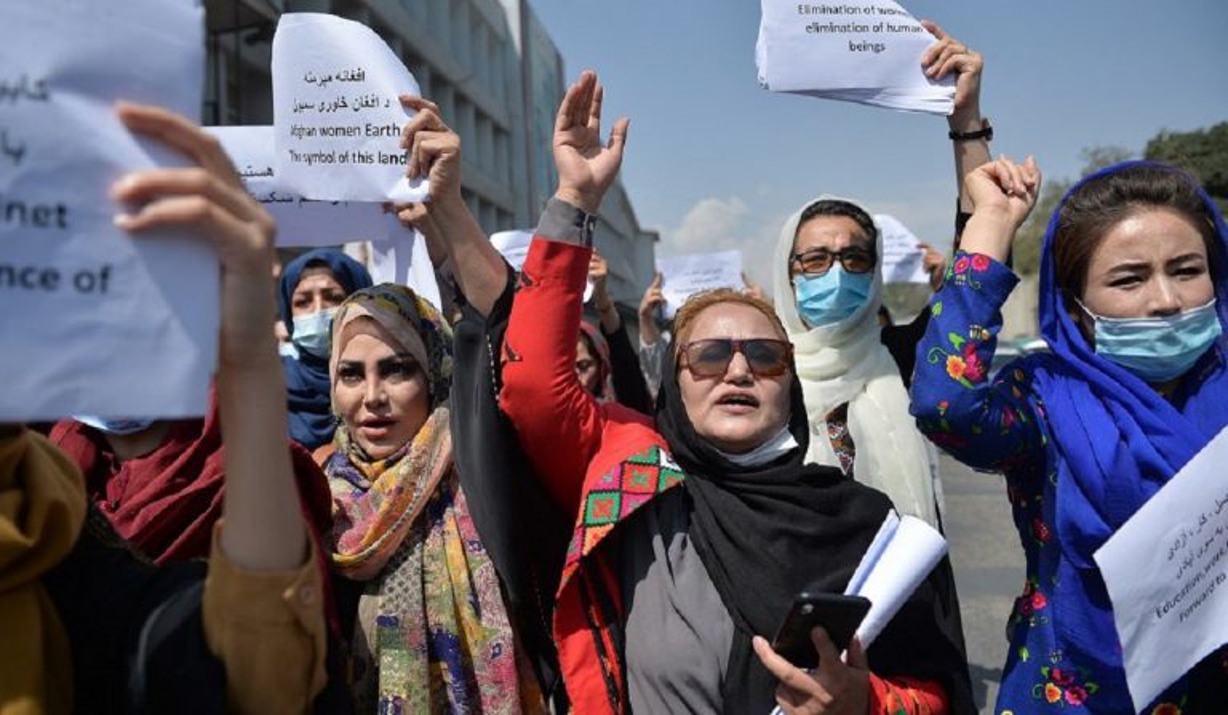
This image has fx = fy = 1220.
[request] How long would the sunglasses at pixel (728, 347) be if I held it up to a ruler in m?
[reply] approx. 0.14 metres
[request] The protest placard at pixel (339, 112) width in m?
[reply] approx. 0.21 metres
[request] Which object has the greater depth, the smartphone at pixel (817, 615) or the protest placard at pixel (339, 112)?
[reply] the protest placard
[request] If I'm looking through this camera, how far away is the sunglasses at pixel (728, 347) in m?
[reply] approx. 1.50 metres
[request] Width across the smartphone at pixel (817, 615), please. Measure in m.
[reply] approx. 0.07 metres
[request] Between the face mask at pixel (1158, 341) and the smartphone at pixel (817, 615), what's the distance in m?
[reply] approx. 0.52 metres
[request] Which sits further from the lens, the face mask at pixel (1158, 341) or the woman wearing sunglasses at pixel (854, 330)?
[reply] the woman wearing sunglasses
